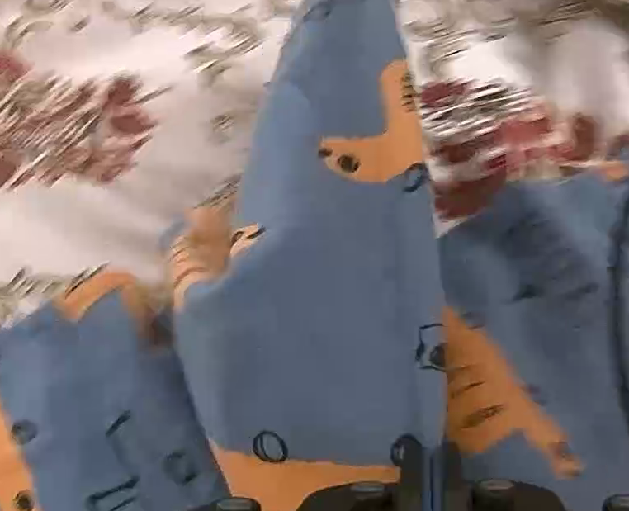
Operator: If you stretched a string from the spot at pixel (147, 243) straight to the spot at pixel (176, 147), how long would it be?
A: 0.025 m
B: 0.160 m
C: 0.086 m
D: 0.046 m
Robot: C: 0.086 m
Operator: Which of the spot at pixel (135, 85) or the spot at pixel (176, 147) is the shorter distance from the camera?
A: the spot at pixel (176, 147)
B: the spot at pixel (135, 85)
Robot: A: the spot at pixel (176, 147)
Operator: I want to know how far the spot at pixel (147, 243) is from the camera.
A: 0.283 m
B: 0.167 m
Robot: A: 0.283 m
